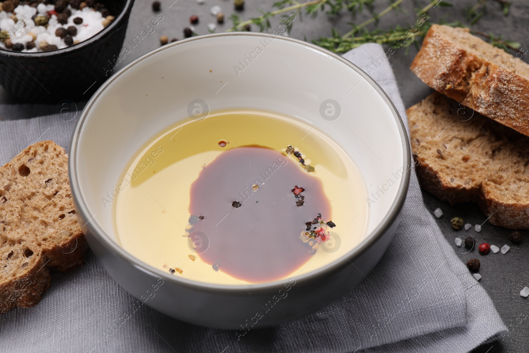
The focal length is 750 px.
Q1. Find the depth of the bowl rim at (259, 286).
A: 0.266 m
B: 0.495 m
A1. A: 0.266 m

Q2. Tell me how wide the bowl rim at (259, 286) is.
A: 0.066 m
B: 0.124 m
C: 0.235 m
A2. B: 0.124 m

